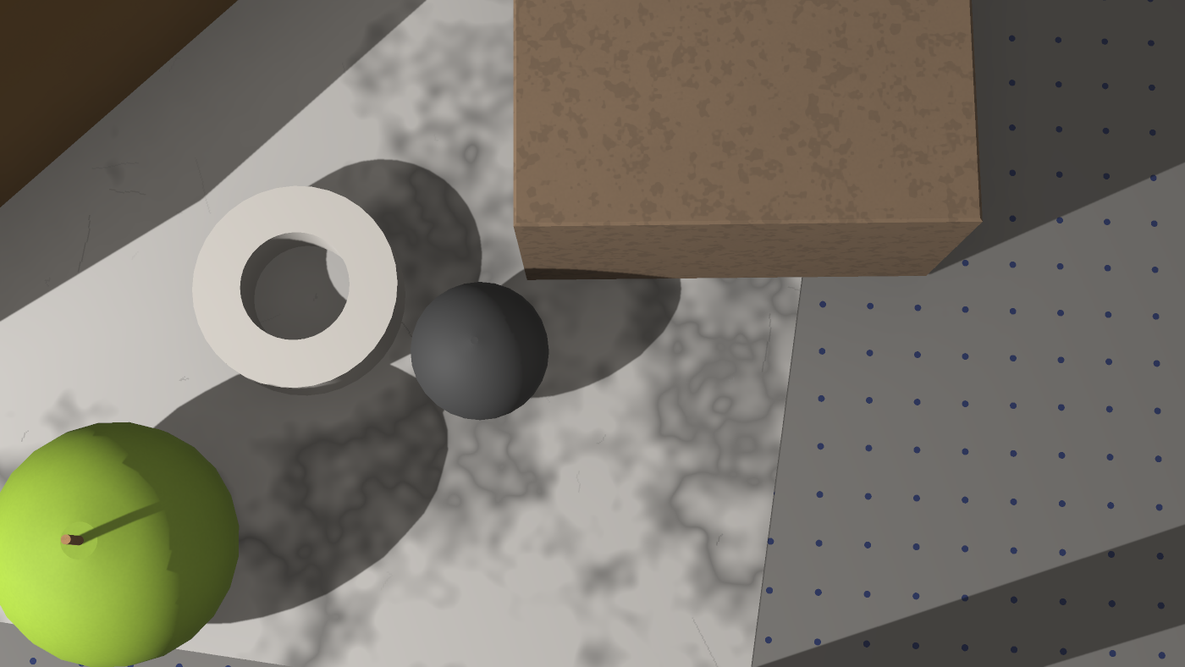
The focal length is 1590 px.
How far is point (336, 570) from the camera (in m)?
0.469
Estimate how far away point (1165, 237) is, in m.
0.483
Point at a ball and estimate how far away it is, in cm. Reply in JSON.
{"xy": [479, 350], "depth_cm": 43.8}
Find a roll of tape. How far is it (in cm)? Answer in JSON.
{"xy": [271, 236], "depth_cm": 46.5}
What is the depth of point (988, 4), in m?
0.495
